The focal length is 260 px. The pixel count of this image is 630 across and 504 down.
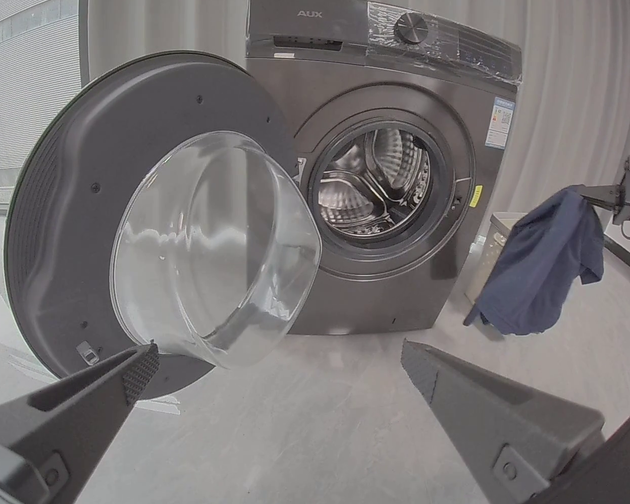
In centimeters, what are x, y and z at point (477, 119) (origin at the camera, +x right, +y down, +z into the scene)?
(36.8, -27.6, 49.1)

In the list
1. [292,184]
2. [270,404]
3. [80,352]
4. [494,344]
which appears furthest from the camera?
[494,344]

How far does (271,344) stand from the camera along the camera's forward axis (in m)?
0.37

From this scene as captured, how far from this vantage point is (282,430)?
0.57 metres

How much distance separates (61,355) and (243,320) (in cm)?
26.8

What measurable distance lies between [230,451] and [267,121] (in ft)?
2.21

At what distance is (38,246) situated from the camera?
13.5cm

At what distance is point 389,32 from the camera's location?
37.5 centimetres

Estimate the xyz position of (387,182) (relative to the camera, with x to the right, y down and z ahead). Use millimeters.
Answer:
(254, -234, 879)

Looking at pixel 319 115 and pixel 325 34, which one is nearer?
pixel 325 34

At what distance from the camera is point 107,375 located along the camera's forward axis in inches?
2.42

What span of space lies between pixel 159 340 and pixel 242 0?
3.508 ft

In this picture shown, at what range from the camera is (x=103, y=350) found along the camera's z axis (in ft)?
0.67

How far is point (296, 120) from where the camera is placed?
1.500 feet

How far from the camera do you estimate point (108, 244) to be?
180mm

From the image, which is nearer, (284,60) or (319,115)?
(284,60)

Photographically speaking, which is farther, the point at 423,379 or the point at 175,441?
the point at 175,441

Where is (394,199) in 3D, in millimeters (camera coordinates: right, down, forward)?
(284, -180, 910)

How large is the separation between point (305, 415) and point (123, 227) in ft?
2.04

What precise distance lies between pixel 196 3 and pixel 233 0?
0.14 meters

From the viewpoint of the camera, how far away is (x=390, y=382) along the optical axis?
0.72 m

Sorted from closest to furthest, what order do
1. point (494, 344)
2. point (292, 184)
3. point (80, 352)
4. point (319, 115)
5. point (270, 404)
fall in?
point (80, 352), point (292, 184), point (319, 115), point (270, 404), point (494, 344)

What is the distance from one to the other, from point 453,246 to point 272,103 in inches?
23.16
